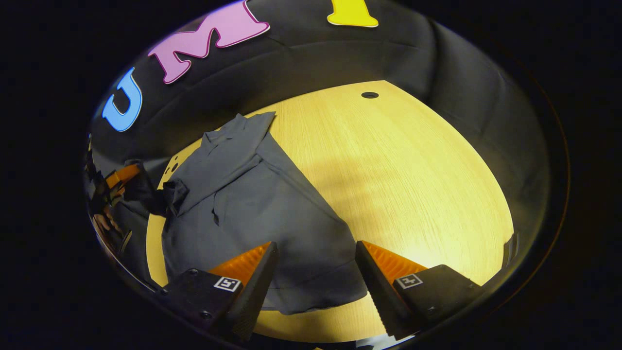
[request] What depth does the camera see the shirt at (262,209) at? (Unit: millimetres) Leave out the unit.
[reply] 265
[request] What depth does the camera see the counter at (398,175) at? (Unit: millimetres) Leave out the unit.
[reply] 235
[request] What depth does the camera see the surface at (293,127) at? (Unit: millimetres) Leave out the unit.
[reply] 394
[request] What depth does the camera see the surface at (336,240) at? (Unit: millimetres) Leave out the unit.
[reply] 200
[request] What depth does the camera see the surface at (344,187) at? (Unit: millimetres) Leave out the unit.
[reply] 252
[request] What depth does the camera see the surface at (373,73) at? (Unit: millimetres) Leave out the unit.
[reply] 415
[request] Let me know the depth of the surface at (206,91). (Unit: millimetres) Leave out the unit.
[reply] 338
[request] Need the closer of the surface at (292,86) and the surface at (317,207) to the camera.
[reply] surface at (317,207)
